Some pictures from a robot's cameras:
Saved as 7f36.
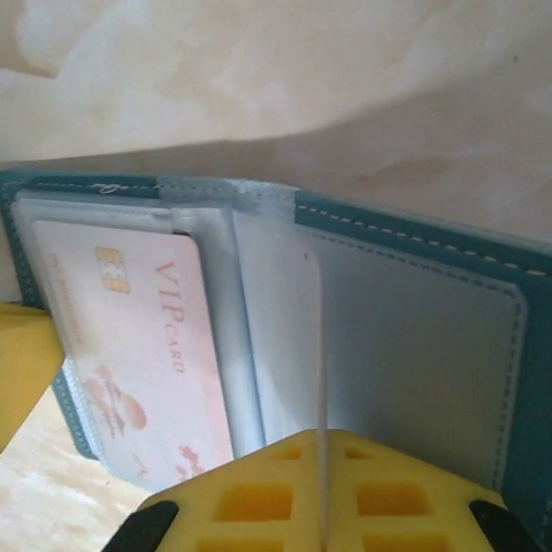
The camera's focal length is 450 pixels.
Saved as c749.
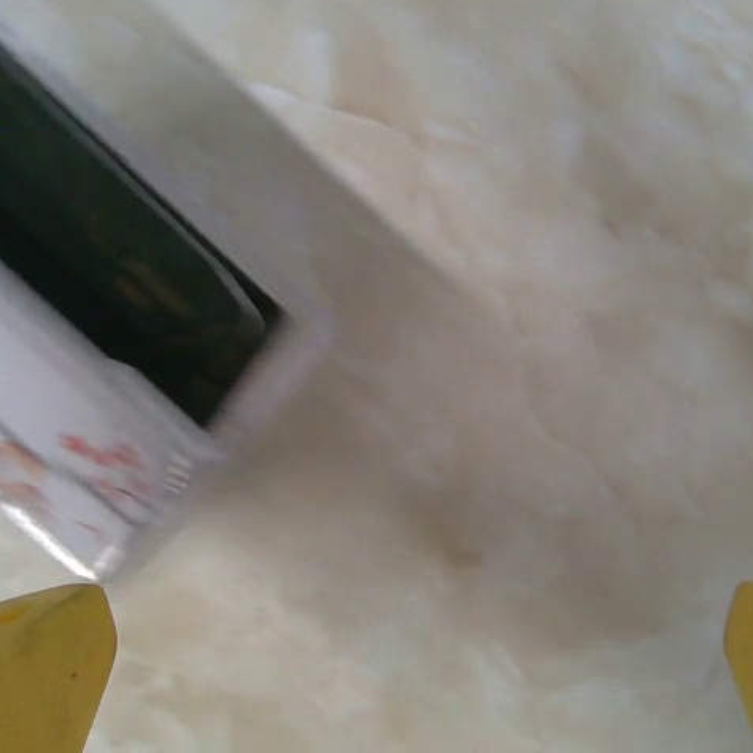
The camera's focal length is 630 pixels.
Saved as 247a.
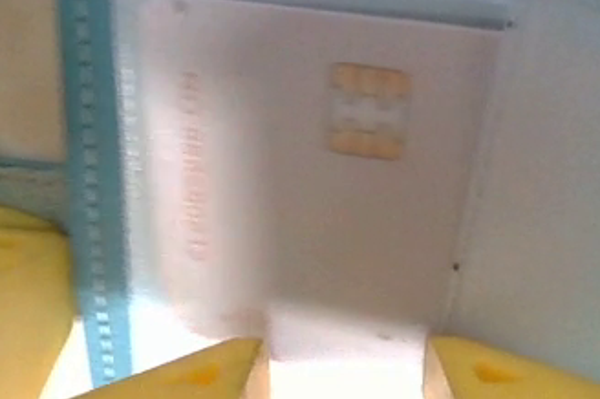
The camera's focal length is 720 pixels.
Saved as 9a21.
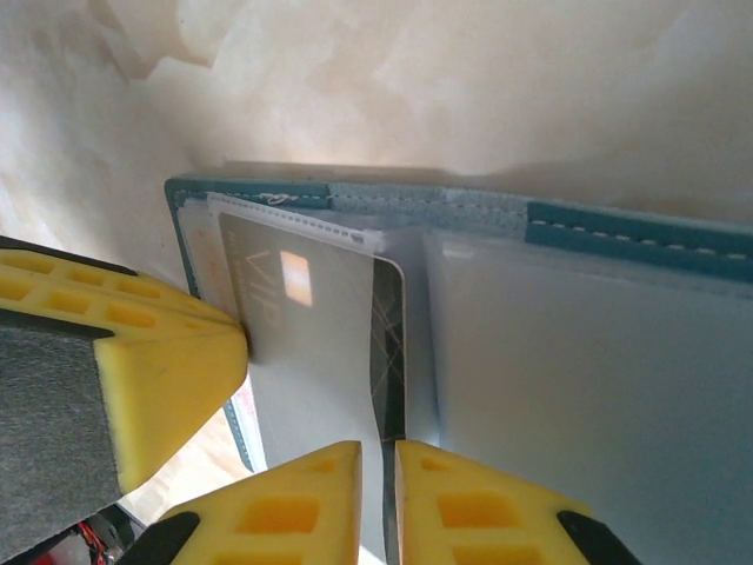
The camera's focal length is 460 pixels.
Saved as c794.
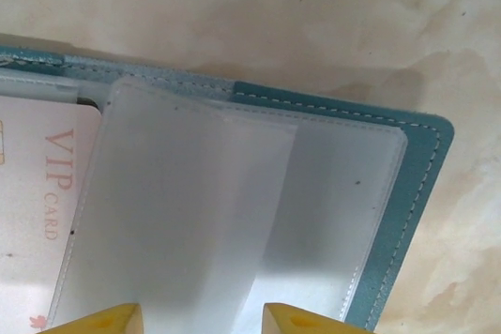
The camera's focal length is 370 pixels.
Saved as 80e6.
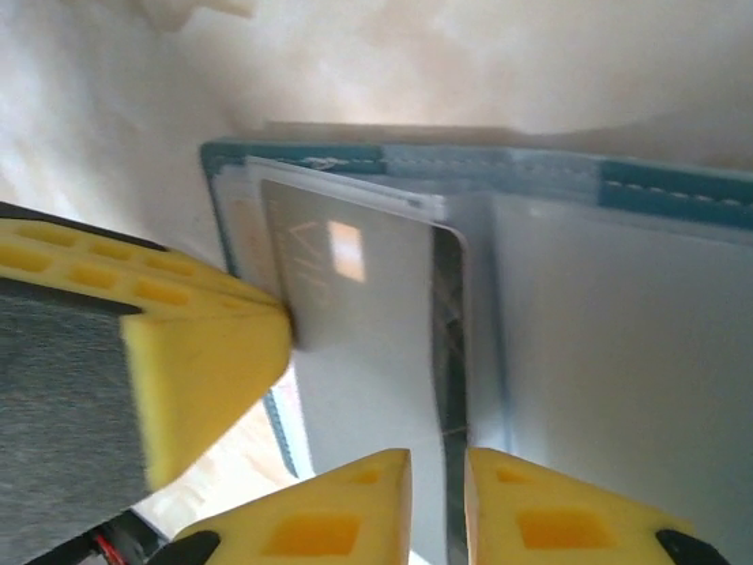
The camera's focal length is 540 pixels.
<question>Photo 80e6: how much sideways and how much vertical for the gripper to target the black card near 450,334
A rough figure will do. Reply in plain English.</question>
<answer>Adjust 0 cm right and 2 cm up.</answer>
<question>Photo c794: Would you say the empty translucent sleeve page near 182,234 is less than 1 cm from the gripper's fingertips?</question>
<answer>No.</answer>
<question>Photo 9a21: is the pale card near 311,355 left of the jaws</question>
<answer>Yes.</answer>
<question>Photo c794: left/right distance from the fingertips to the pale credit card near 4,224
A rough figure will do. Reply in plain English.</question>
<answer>About 5 cm left.</answer>
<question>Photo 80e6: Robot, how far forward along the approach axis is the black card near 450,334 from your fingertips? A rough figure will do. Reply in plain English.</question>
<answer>That'd be 1 cm.</answer>
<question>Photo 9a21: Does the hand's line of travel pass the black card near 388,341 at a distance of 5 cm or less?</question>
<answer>Yes.</answer>
